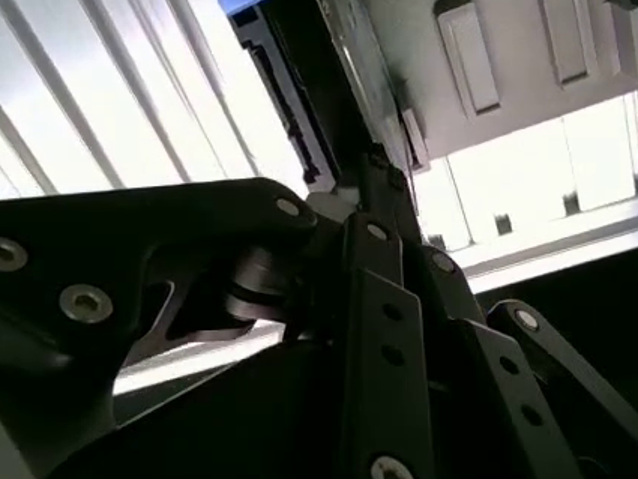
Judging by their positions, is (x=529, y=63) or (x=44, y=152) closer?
(x=529, y=63)

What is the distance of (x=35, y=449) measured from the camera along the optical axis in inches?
2.66

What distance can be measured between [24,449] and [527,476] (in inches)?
2.34

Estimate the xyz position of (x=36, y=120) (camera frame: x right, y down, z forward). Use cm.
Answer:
(-15.2, -6.4, 32.0)

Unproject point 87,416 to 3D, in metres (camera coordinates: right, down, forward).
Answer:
(-0.029, 0.022, 0.074)

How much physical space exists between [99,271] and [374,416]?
4.1 cm

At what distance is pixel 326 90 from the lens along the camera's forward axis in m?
0.15

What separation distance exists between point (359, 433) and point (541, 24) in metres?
0.26

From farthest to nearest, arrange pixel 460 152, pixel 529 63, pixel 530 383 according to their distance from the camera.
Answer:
pixel 460 152
pixel 529 63
pixel 530 383

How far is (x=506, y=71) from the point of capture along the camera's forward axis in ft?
0.95

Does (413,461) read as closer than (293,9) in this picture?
Yes

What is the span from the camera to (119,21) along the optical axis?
0.955 feet

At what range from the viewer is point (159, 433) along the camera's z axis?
0.07m

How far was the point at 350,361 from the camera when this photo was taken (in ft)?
0.27

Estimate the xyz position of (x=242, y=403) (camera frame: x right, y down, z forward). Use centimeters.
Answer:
(-1.0, 2.1, 7.5)

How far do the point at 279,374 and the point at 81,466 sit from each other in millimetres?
29

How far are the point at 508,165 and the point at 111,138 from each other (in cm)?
21.8

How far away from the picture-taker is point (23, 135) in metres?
0.33

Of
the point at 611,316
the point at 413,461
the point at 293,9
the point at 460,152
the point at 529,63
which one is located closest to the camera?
the point at 413,461

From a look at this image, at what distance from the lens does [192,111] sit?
1.033ft

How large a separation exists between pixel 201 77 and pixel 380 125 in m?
0.17

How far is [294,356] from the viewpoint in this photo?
0.09 metres

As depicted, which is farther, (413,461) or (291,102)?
(291,102)
